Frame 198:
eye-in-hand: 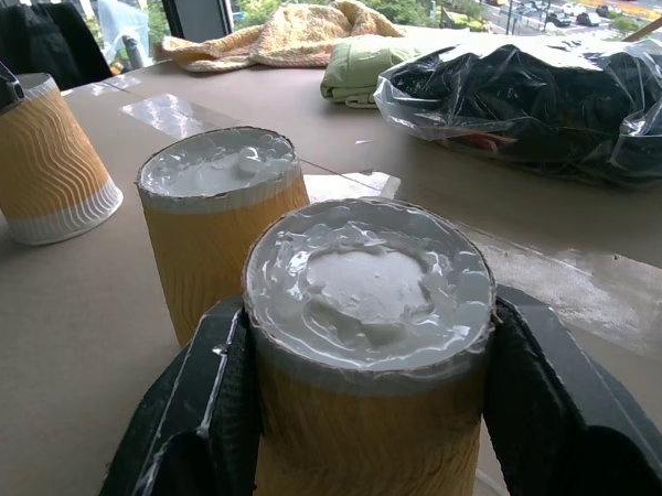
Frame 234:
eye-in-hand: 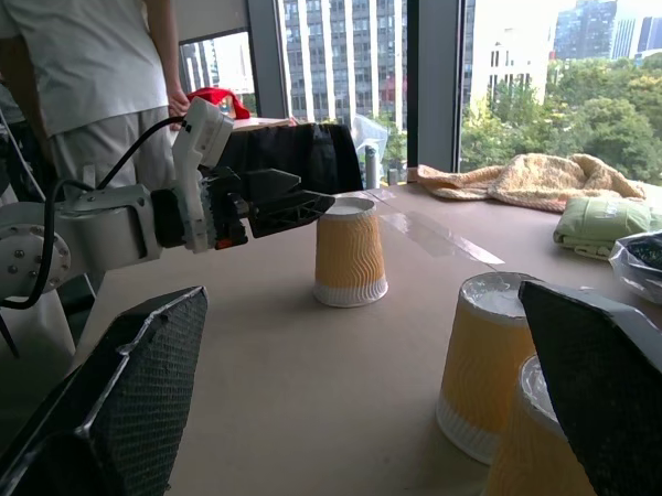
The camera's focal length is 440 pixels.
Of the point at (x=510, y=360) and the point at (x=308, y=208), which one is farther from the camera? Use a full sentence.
Looking at the point at (x=308, y=208) and the point at (x=510, y=360), the one further back is the point at (x=308, y=208).
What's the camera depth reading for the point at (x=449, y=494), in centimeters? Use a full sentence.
From the lens, the point at (x=449, y=494) is about 22.0 cm away.
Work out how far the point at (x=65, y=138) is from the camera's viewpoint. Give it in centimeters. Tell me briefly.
The depth of the point at (x=65, y=138) is 116.1 cm.
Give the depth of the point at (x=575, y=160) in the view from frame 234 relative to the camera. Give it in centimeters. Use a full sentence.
The depth of the point at (x=575, y=160) in the view from frame 234 is 66.9 cm.
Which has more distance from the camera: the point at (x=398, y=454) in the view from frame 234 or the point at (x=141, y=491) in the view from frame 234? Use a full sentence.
Checking the point at (x=141, y=491) in the view from frame 234 against the point at (x=398, y=454) in the view from frame 234, the farther from the camera turns out to be the point at (x=398, y=454) in the view from frame 234.
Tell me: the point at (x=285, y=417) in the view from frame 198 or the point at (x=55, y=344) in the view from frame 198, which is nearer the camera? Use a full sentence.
Between the point at (x=285, y=417) in the view from frame 198 and the point at (x=55, y=344) in the view from frame 198, the lens is nearest to the point at (x=285, y=417) in the view from frame 198.
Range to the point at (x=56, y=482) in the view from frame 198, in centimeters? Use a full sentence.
The point at (x=56, y=482) in the view from frame 198 is at a depth of 14.3 cm.
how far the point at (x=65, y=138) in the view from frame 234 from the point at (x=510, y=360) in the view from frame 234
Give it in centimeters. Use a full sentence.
The distance of the point at (x=65, y=138) in the view from frame 234 from the point at (x=510, y=360) in the view from frame 234 is about 128.8 cm.
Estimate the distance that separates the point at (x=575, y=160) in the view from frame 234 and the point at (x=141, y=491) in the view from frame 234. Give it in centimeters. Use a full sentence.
The point at (x=141, y=491) in the view from frame 234 lies at a distance from the point at (x=575, y=160) in the view from frame 234 of about 74.3 cm.
